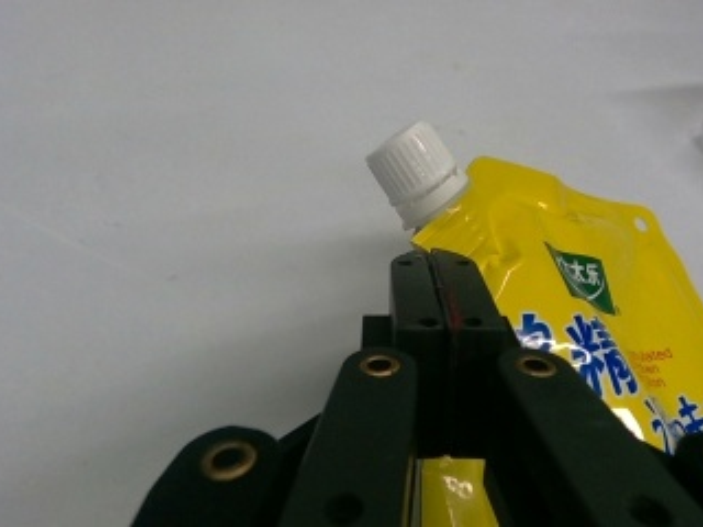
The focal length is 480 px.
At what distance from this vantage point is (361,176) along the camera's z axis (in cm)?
22.1

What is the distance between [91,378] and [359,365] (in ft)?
0.361

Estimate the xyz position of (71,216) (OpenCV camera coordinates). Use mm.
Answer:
(-102, -17, 180)

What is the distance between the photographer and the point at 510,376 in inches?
2.66

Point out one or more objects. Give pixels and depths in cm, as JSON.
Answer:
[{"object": "white ribbed cap", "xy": [418, 170], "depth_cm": 10.7}]

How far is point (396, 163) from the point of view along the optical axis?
109 millimetres

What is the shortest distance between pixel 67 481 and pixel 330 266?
0.342 ft

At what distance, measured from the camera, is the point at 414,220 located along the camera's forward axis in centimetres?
11.4

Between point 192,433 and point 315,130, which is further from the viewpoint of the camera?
point 315,130

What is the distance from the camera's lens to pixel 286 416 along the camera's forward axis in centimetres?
14.9

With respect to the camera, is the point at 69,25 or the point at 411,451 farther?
the point at 69,25

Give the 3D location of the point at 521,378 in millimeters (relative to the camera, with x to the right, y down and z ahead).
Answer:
(25, 17, 67)

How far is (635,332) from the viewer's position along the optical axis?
0.430ft

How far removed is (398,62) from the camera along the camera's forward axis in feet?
0.944

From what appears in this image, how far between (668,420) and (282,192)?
0.159 metres

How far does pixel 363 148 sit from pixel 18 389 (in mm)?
165

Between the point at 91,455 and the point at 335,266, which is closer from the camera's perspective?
the point at 91,455

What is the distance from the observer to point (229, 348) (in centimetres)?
15.9
